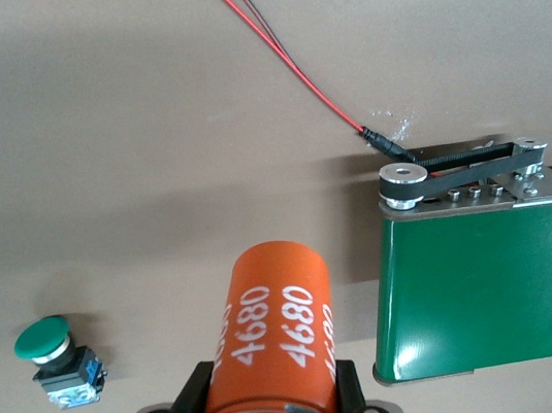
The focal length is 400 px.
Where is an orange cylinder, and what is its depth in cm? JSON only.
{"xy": [271, 404], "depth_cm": 11.3}
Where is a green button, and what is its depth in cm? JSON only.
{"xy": [46, 334], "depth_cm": 30.7}
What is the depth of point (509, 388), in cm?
46.5
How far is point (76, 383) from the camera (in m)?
0.322
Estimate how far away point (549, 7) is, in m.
0.257
